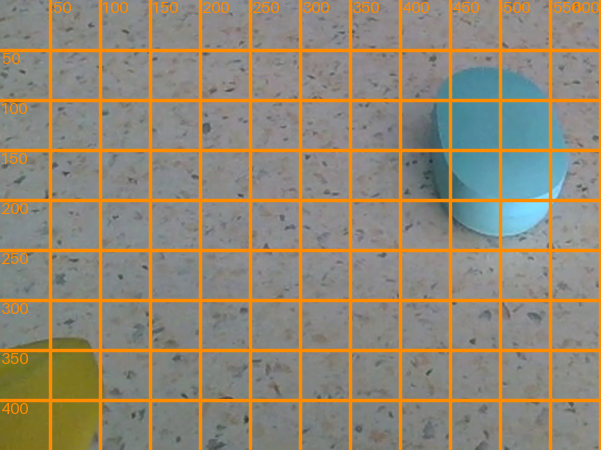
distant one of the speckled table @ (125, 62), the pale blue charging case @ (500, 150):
speckled table
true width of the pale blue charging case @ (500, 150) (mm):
42
